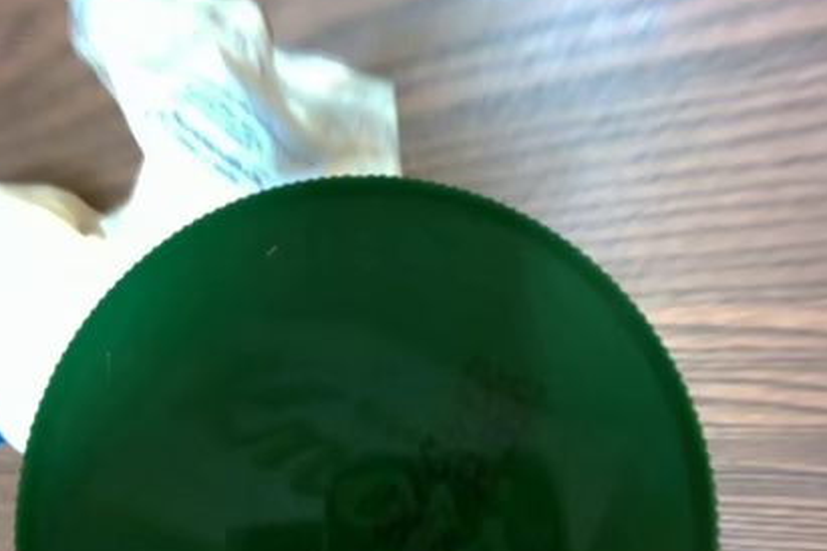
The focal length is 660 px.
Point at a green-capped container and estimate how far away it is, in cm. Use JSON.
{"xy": [365, 493], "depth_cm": 6.2}
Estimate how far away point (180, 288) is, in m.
0.067
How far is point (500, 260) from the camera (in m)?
0.067
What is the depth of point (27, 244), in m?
0.215
